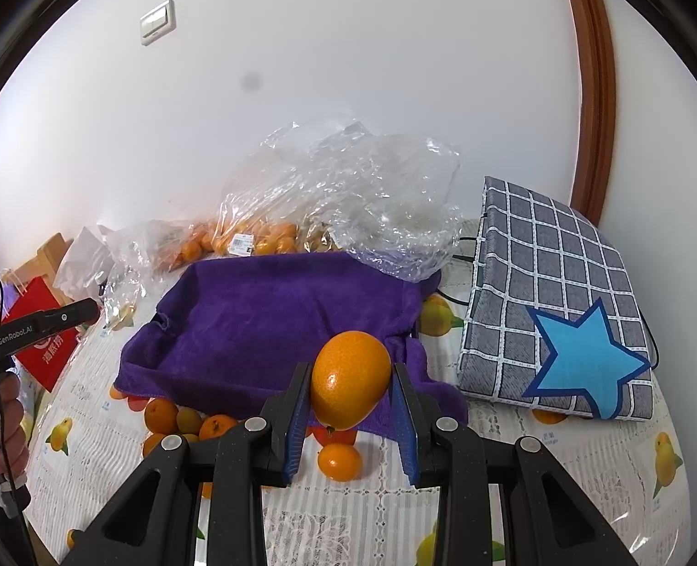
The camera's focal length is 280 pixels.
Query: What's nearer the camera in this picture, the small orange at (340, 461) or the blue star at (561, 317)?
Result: the small orange
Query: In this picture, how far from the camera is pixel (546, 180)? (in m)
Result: 0.431 meters
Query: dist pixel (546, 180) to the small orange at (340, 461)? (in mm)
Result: 580 millimeters
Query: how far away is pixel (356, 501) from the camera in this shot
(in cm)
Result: 16.6 centimeters
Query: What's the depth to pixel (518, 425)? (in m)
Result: 0.189 meters
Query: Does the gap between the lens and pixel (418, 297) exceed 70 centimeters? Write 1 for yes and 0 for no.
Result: 0
